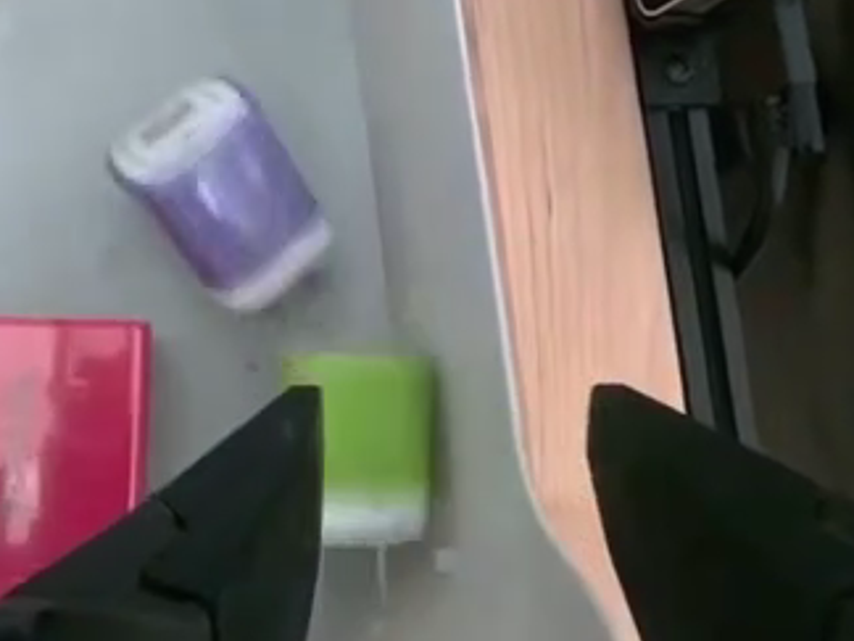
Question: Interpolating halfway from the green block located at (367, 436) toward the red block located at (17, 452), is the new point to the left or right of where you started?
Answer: left

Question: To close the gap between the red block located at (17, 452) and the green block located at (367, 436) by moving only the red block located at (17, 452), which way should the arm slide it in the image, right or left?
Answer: right

